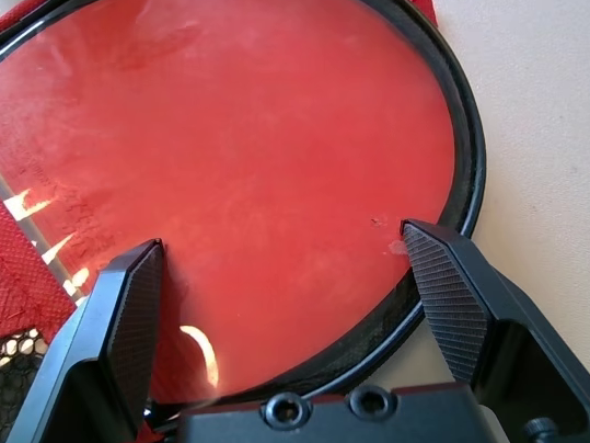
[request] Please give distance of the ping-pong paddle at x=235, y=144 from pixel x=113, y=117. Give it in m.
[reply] 0.041 m
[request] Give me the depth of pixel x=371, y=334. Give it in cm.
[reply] 12.1 cm
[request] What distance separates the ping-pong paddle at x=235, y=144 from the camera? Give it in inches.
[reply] 5.4 in
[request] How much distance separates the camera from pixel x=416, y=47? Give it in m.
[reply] 0.155 m
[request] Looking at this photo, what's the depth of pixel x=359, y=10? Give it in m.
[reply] 0.158 m
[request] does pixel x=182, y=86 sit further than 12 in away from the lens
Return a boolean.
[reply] false
